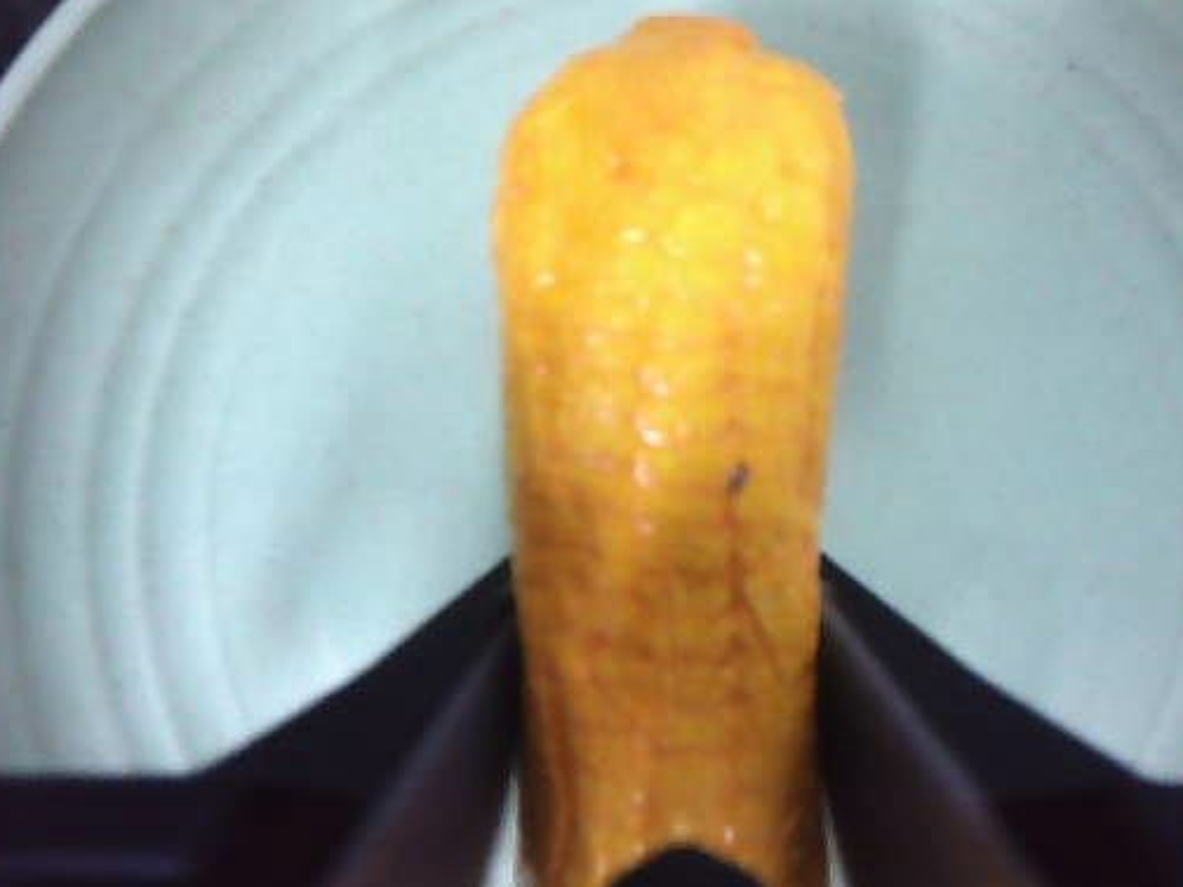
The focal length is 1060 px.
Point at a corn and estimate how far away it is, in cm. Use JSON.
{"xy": [678, 172], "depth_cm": 9.4}
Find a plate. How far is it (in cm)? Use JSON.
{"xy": [203, 443], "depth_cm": 14.4}
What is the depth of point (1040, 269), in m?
0.151
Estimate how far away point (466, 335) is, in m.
0.148
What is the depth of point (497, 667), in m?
0.105
